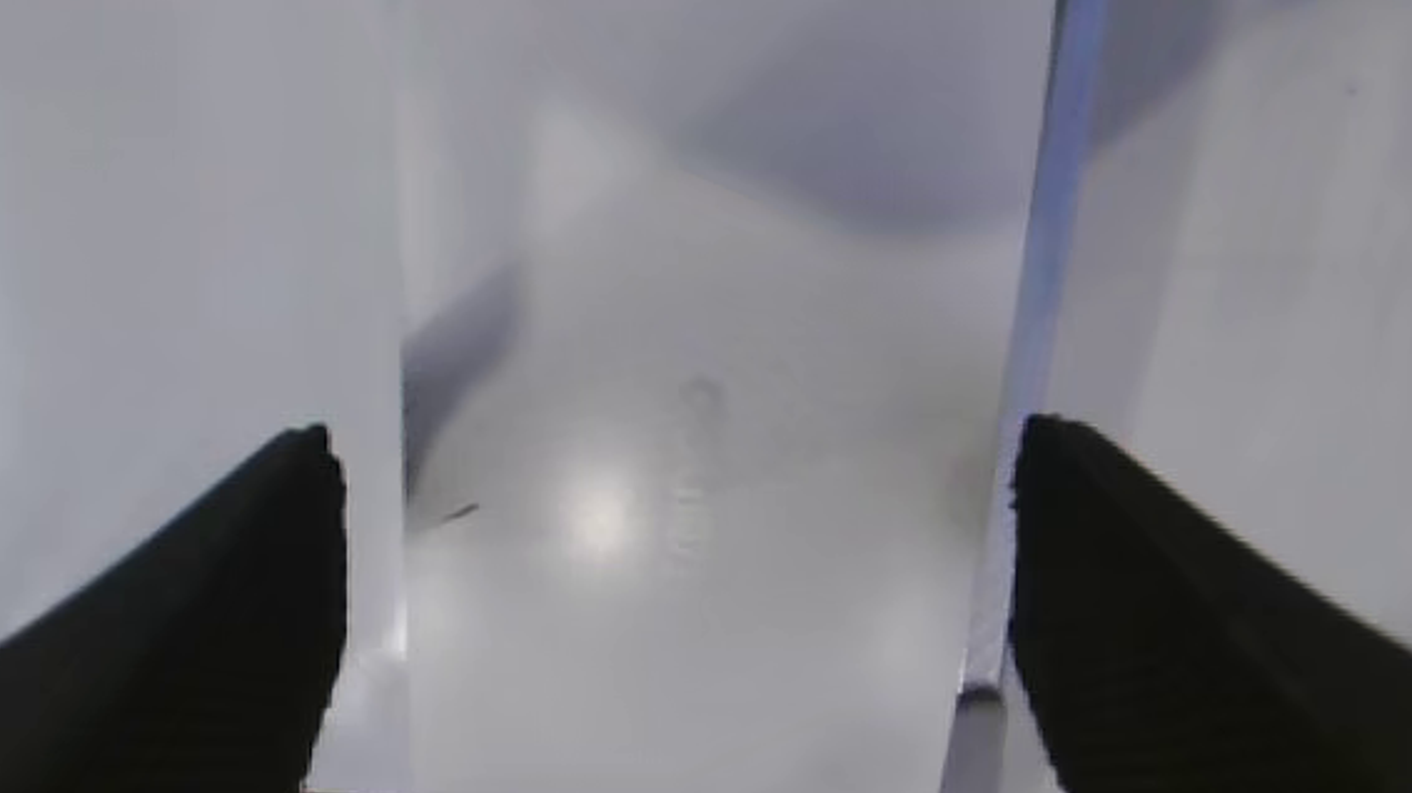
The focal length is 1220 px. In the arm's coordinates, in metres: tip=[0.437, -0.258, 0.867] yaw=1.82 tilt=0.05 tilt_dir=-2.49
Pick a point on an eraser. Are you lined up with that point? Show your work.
Eraser: pixel (717, 315)
Spot straight below the gripper: (672, 457)
Error right in the picture ≈ 0.005 m
Error up in the picture ≈ 0.015 m
Picture right, in the arm's axes = (cos(yaw), sin(yaw)) = (cos(1.82), sin(1.82)) = (-0.247, 0.969)
Picture up, in the arm's axes = (-sin(yaw), cos(yaw)) = (-0.969, -0.247)
Move = error right × picture right + error up × picture up = 0.005 × (-0.247, 0.969) + 0.015 × (-0.969, -0.247) = (-0.016, 0.001) m
New position = tip + move = (0.437, -0.258) + (-0.016, 0.001) = (0.421, -0.257) m
Length of the move = √((-0.016)² + 0.001²) = 0.016 m
Lined up (within 0.02 m)? 0.016 < 0.02, so yes
